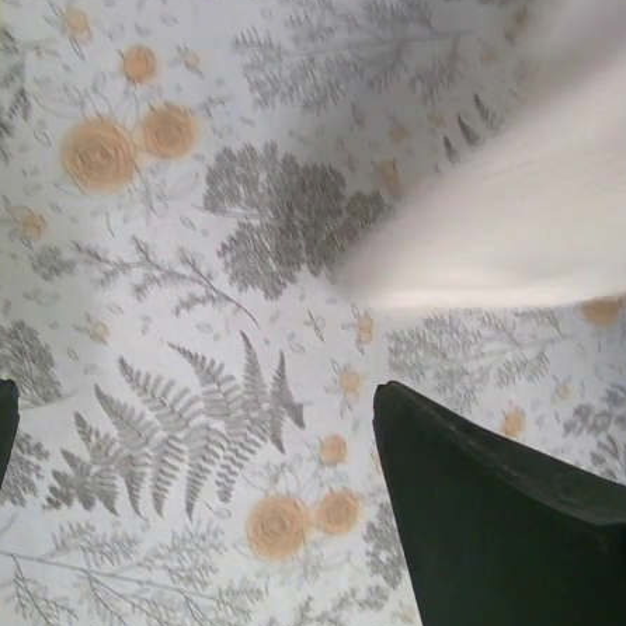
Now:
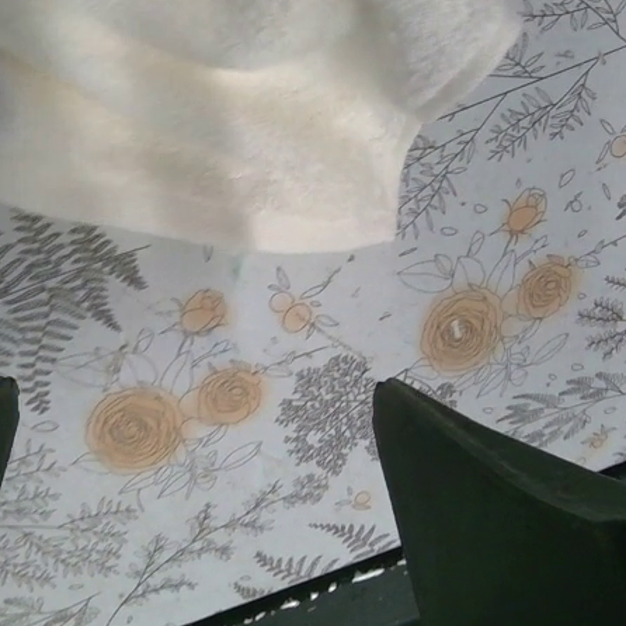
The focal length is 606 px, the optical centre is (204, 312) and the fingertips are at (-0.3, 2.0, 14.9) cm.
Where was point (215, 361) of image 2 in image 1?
[334, 485]
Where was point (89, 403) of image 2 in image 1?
[254, 501]
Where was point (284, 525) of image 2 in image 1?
out of view
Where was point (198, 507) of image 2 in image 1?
[303, 598]
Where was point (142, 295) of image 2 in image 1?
[301, 432]
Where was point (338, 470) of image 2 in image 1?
[396, 586]
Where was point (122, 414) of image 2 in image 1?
[272, 513]
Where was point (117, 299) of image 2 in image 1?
[287, 432]
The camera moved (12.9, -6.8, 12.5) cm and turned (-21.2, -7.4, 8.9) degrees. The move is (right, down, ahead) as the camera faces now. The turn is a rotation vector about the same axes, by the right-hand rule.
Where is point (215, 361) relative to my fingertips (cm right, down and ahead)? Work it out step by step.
Same point in image 1: (334, 485)
Lens distortion: small
With the camera's turn undone = (334, 485) rotated by (21.2, 7.4, -8.9) degrees = (422, 230)
Shift in x = 422 - 215 = 207 px
Pixels from centre = 422 - 204 = 218 px
Depth = (focal length · move right - pixels from centre · move ahead) / shift = (606 · 12.9 - 218 · 12.5) / 207 = (7817.4 - 2725) / 207 = 5092.4 / 207 = 24.6 cm
Right of the camera = (x - centre x) · depth / focal length = (215 - 204) · 24.6 / 606 = 0.4 cm
Down from the camera = (y - centre y) · depth / focal length = (361 - 312) · 24.6 / 606 = 2.0 cm
From the fingertips = (right, down, depth) - fingertips = (0.4, 2.0, 24.6) - (-0.3, 2.0, 14.9) = (0.7, 0.0, 9.7) cm
Would the fingertips close on that exact spot? no
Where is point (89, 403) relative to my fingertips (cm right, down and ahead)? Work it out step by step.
Same point in image 1: (254, 501)
Lens distortion: small
With the camera's turn undone = (254, 501) rotated by (21.2, 7.4, -8.9) degrees = (342, 257)
Shift in x = 342 - 89 = 253 px
Pixels from centre = 342 - 204 = 138 px
Depth = (focal length · move right - pixels from centre · move ahead) / shift = (606 · 12.9 - 138 · 12.5) / 253 = (7817.4 - 1725) / 253 = 6092.4 / 253 = 24.1 cm
Right of the camera = (x - centre x) · depth / focal length = (89 - 204) · 24.1 / 606 = -4.6 cm
Down from the camera = (y - centre y) · depth / focal length = (403 - 312) · 24.1 / 606 = 3.6 cm
From the fingertips = (right, down, depth) - fingertips = (-4.6, 3.6, 24.1) - (-0.3, 2.0, 14.9) = (-4.3, 1.6, 9.2) cm
Would the fingertips close on that exact spot? no
